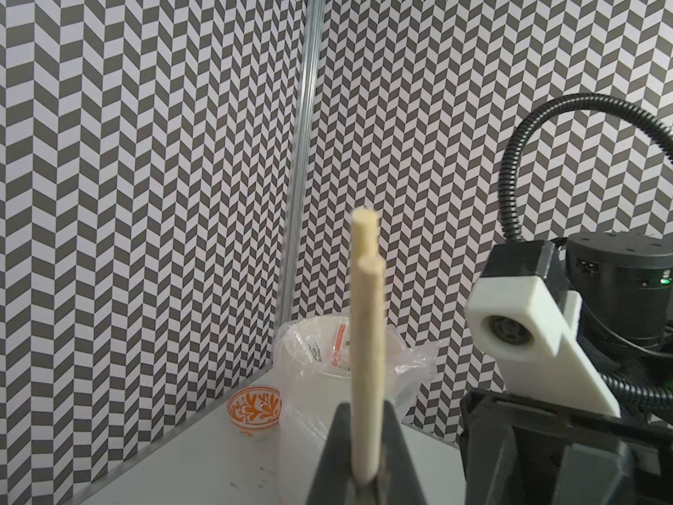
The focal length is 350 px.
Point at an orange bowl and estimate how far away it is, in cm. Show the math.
Location: (253, 405)
Opposite edges: (250, 386), (259, 437)
Span in the image = sqrt((259 - 250)^2 + (437 - 386)^2) = 52 px
Actual span: about 9.1 cm
Depth = focal length * actual span / span in the image = 350 * 9.1 / 52 = 61.2 cm
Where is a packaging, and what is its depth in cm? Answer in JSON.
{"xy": [313, 341], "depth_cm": 58.0}
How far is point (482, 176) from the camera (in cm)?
70.1
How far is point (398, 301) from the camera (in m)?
0.786
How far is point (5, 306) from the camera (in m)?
0.412
